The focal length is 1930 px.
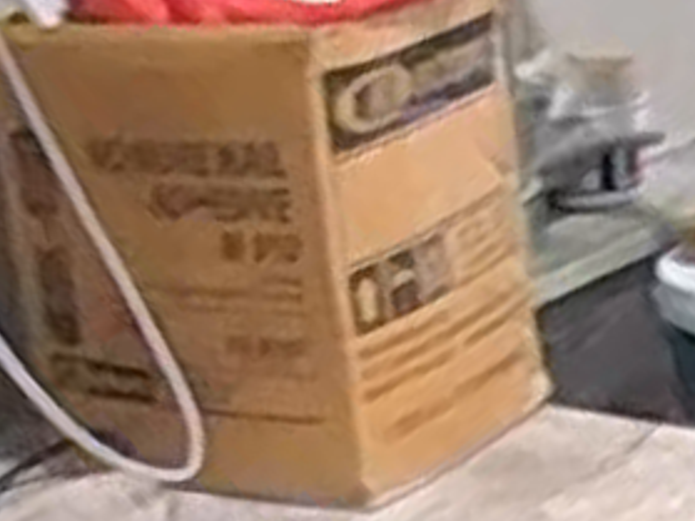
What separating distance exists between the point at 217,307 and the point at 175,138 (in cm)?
8.4

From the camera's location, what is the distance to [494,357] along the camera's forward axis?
0.981 meters

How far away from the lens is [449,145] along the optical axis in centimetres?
96.0

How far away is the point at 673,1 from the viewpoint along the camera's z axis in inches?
63.75

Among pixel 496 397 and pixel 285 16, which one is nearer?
pixel 285 16

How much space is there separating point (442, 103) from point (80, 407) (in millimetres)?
235

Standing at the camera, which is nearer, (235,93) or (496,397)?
(235,93)

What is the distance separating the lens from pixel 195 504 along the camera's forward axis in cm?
90.3

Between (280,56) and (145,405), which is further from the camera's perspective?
(145,405)

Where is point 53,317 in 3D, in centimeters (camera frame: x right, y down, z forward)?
(-14.4, 2.8, 97.6)

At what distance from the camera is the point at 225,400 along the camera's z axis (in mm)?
951

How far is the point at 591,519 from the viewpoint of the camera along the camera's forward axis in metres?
0.880

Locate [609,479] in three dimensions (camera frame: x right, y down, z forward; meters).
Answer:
(0.125, 0.105, 0.920)

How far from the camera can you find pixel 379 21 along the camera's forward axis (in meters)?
0.885

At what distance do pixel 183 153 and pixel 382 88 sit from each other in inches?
3.84

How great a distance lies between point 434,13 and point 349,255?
12.7 centimetres

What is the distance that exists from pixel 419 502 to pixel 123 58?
0.814 ft

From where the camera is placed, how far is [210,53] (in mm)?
888

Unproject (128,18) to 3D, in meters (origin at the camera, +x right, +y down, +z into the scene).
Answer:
(-0.101, -0.112, 0.919)

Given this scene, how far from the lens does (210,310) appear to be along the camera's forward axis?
93.3cm

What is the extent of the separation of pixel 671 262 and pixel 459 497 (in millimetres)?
352
